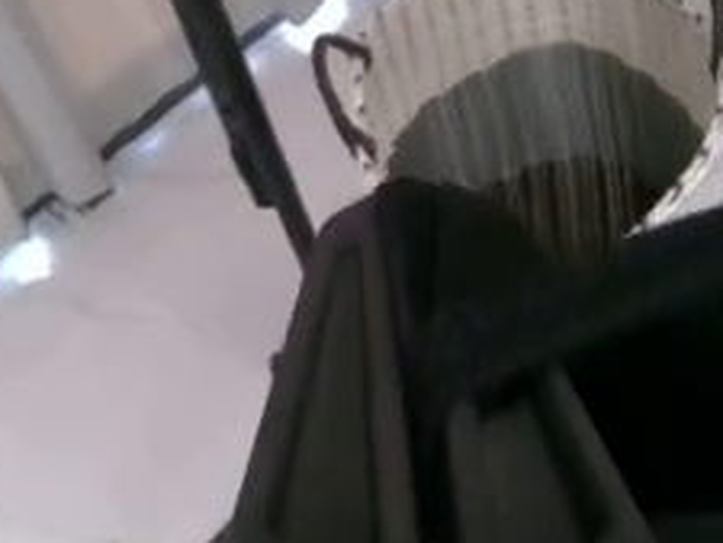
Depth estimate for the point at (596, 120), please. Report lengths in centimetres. 120.2 cm
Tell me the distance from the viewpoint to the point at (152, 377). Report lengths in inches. 54.4 in
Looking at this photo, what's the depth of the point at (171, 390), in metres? 1.362 m
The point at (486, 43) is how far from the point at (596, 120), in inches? 6.3 in
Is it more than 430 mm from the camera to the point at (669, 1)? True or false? true
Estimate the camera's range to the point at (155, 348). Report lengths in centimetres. 141.5 cm
